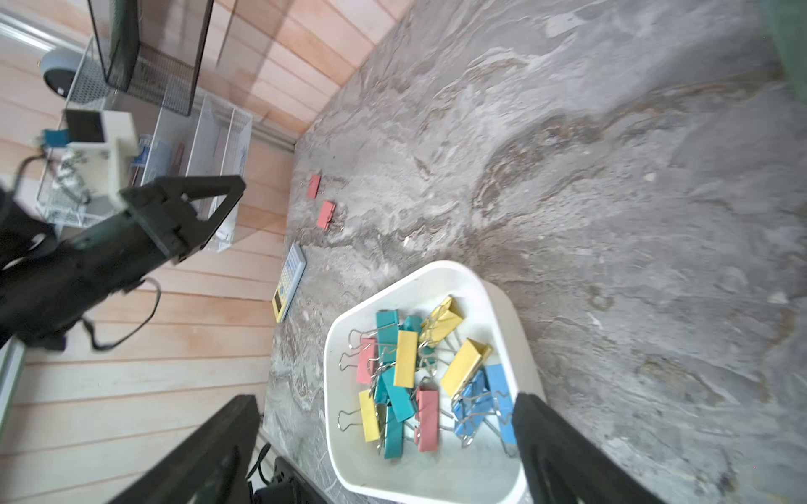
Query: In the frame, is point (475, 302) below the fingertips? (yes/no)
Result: No
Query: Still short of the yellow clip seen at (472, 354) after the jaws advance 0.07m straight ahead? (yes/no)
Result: Yes
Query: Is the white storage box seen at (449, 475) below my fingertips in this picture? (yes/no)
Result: Yes
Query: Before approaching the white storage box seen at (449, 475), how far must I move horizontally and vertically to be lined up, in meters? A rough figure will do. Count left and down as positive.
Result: [-0.06, 0.21]
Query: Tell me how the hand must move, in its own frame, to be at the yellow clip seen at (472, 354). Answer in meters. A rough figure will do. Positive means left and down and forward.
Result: [-0.07, 0.10, 0.12]
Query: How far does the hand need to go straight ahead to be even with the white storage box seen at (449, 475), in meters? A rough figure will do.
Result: 0.09
